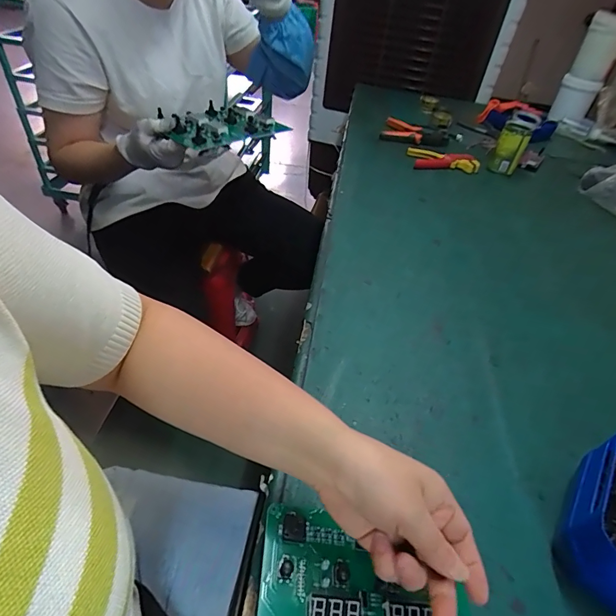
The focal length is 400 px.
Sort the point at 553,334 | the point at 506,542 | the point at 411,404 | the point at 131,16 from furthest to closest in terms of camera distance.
the point at 131,16 → the point at 553,334 → the point at 411,404 → the point at 506,542

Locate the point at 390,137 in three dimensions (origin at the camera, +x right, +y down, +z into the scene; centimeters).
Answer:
(21.8, -44.9, 105.9)

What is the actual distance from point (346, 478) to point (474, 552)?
111mm

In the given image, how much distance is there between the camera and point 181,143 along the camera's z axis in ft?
2.134

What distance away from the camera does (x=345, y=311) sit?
569 mm

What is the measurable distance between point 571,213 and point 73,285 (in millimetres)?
927

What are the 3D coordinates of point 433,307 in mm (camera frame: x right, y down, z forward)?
(186, 0, 596)

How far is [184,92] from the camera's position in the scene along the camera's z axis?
800 millimetres

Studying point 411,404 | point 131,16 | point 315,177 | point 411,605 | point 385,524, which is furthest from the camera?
point 315,177

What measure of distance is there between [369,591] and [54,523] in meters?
0.241

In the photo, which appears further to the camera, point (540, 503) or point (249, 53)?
point (249, 53)

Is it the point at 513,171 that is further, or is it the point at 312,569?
the point at 513,171

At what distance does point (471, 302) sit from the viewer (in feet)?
2.022

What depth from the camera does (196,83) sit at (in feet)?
2.687

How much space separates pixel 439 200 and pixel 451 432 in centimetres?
57.1

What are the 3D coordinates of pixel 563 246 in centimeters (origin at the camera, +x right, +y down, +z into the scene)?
(46.6, -11.3, 73.4)

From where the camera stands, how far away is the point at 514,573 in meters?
0.349

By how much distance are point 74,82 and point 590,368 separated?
932 mm

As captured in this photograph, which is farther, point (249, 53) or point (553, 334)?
point (249, 53)

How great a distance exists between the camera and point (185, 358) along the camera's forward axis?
12.53 inches

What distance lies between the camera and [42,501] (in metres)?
0.180

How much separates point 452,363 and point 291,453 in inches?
12.00

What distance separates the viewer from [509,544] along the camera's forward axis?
0.364 metres
